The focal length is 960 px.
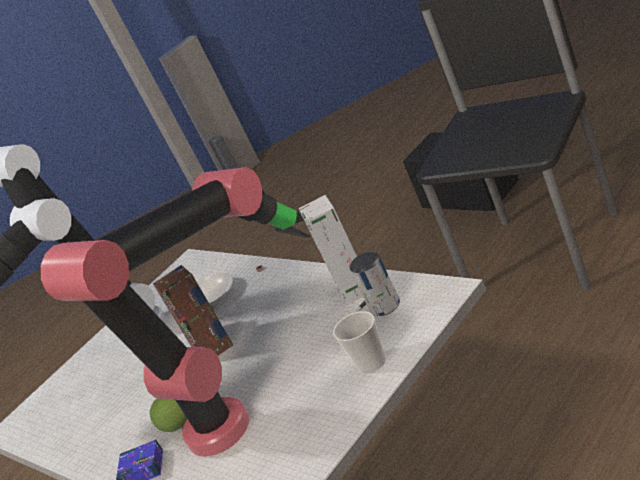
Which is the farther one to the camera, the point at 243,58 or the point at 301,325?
the point at 243,58

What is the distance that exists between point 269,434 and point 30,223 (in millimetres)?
644

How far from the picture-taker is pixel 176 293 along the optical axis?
2004 mm

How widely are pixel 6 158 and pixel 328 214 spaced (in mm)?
672

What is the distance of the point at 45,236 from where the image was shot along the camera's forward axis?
6.355ft

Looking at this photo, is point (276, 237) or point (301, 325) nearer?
point (301, 325)

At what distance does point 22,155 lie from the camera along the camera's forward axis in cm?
200.2

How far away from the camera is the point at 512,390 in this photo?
8.669 ft

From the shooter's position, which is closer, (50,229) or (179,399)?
(179,399)

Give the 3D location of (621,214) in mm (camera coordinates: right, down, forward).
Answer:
(978, -83, 3115)

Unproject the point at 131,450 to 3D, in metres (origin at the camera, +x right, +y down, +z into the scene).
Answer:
(-0.369, 0.412, 1.878)

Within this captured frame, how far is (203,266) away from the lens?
2474mm

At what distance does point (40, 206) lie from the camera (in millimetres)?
1929

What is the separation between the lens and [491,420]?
257.9 cm

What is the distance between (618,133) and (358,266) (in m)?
1.971

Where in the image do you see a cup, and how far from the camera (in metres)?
(361, 341), 1.774 metres

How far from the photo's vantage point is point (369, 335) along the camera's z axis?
5.833ft

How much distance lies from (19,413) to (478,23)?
1.732 metres
